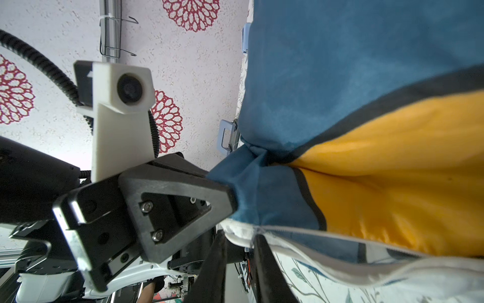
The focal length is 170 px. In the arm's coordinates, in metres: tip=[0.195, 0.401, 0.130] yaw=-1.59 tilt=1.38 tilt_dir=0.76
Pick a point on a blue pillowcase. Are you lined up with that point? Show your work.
Blue pillowcase: at (340, 65)
Where the gripper would land if it went straight down: (284, 243)
Error right in the picture ~ 0.064 m
Error up in the picture ~ 0.065 m
Picture right, in the arm's axes = (cos(yaw), sin(yaw)) = (cos(-1.59), sin(-1.59)) = (-0.019, -1.000)
Picture up, in the arm's axes = (-sin(yaw), cos(yaw)) = (1.000, -0.019)
Move = error right * picture right + error up * picture up = 0.064 * (-0.019, -1.000) + 0.065 * (1.000, -0.019) = (0.064, -0.065) m
Target = tip + move = (0.195, 0.401) + (0.064, -0.065) = (0.259, 0.336) m
Distance to move = sqrt(0.064**2 + (-0.065)**2) = 0.091 m
Lined up (within 0.02 m)? 0.091 >= 0.02, so no
